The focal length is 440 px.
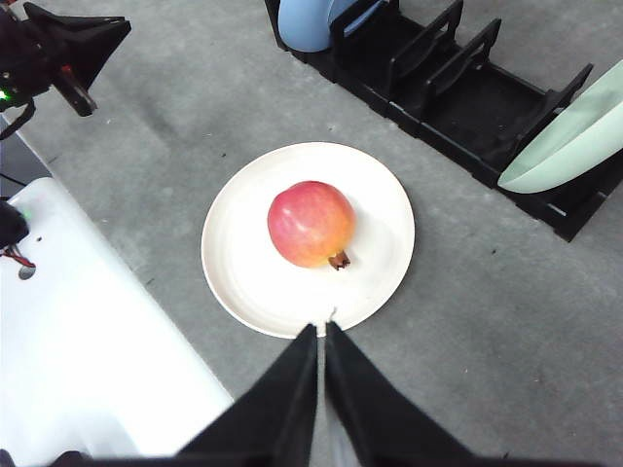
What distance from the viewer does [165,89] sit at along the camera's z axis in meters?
0.553

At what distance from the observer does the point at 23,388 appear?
0.412 metres

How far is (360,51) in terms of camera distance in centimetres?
51.0

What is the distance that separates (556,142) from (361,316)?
0.791ft

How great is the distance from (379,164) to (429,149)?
0.214 feet

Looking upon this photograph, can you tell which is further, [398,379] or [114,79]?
[114,79]

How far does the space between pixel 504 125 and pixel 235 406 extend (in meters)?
0.447

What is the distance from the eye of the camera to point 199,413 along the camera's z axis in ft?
1.245

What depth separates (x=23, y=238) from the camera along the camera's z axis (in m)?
0.485

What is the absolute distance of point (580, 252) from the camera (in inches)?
15.44

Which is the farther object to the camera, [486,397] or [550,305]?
[550,305]

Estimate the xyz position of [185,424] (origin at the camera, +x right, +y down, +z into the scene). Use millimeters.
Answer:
(-115, 164, 377)

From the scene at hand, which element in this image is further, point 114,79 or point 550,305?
point 114,79

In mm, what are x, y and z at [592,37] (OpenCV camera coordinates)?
(305, -218, 493)

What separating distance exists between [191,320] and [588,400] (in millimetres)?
341

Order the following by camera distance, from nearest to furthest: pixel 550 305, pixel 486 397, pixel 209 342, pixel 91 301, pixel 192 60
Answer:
pixel 486 397
pixel 550 305
pixel 209 342
pixel 91 301
pixel 192 60

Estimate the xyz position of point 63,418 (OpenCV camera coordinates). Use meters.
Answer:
(-0.229, 0.167, 0.394)

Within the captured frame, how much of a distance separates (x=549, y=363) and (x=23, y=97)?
49.7 centimetres

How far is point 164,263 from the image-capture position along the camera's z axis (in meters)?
0.448

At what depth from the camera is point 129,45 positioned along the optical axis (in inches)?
23.56

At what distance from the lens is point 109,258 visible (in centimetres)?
45.9

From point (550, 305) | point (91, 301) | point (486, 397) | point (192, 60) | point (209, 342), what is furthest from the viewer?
point (192, 60)

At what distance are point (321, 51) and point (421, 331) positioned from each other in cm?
32.6
